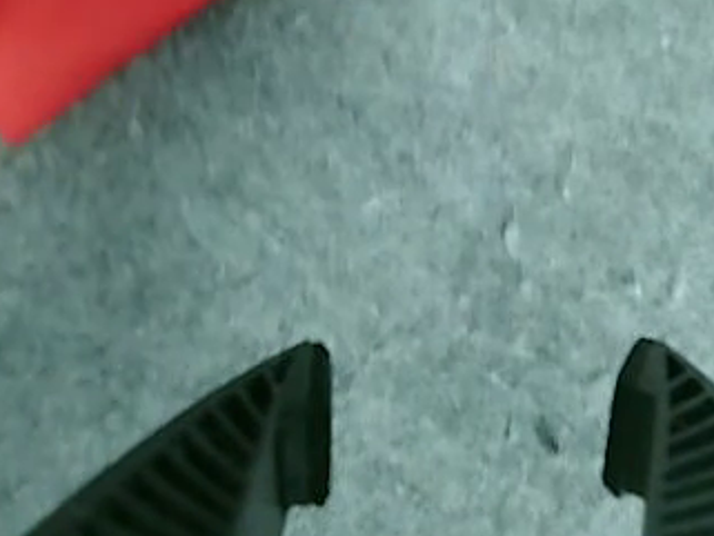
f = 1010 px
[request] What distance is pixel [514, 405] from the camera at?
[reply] It's roughly 29.9cm from the lens.
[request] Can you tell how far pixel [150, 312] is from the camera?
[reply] The depth is 29.4cm.
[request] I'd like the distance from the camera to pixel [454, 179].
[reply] Close to 31.4cm.
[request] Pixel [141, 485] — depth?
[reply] Depth: 10.4cm.
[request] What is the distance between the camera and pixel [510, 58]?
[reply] Its depth is about 32.6cm.
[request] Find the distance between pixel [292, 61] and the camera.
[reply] Roughly 31.7cm from the viewpoint.
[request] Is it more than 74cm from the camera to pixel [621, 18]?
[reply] No
